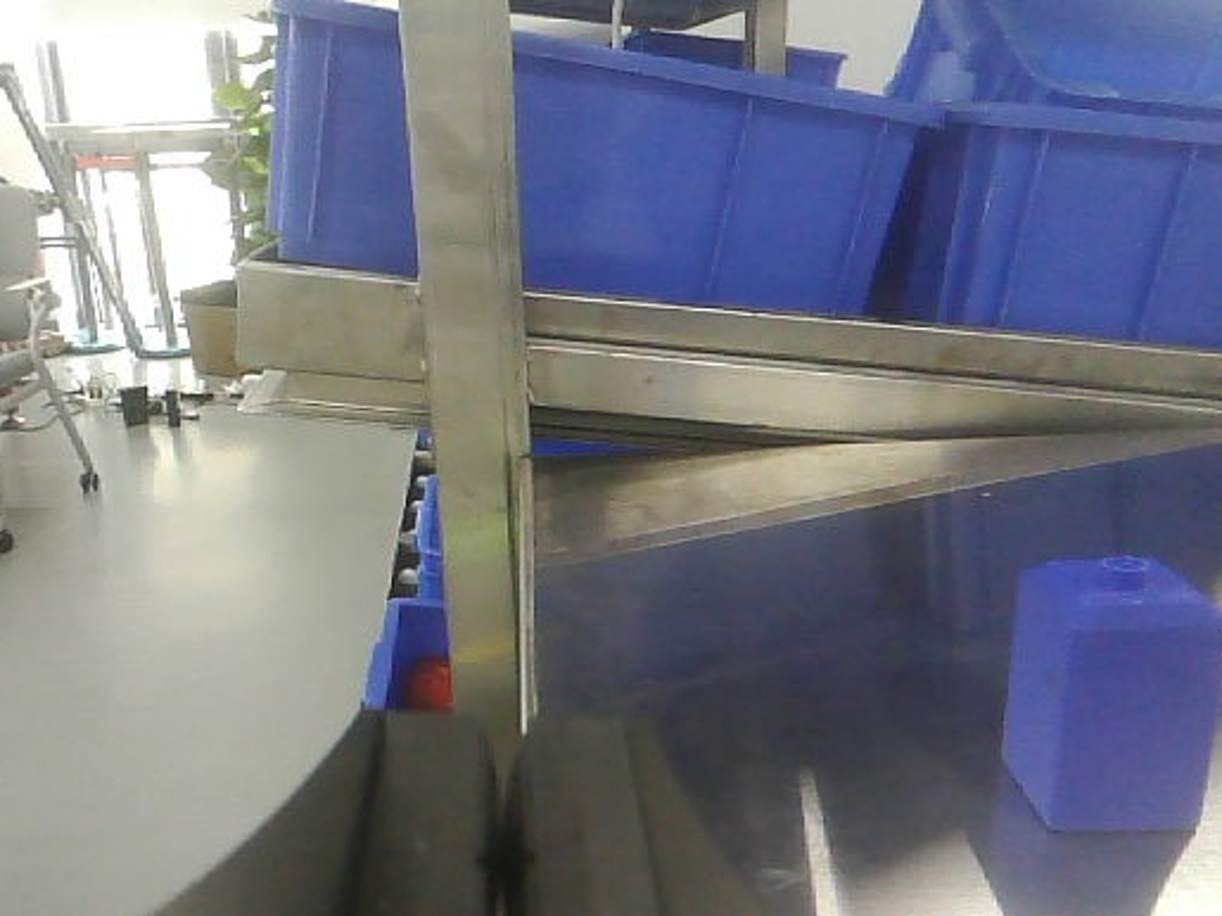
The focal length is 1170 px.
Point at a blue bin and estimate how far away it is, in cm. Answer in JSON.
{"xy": [1078, 224], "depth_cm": 79.3}
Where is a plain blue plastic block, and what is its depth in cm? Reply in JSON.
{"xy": [1121, 646], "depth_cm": 33.1}
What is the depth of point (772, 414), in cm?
75.9
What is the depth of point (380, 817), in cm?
9.3
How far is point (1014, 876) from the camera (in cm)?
33.3
